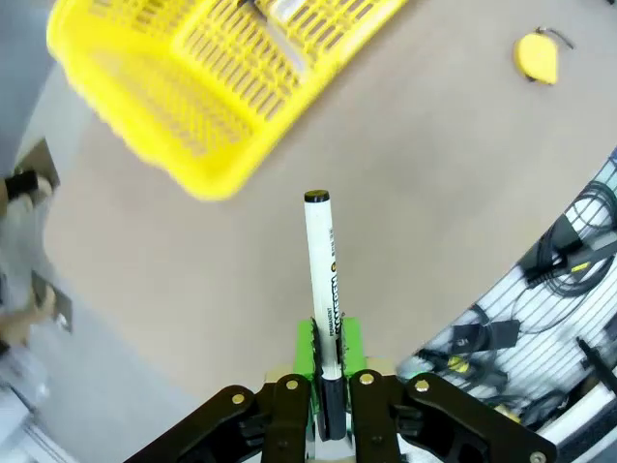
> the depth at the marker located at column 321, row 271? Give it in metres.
0.129 m
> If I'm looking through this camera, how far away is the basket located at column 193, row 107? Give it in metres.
0.334 m
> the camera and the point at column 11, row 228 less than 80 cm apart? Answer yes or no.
no
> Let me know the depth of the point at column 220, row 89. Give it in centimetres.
40.3 cm
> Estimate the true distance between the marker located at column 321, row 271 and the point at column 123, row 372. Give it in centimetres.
219.3 cm
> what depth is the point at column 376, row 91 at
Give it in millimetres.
390 mm
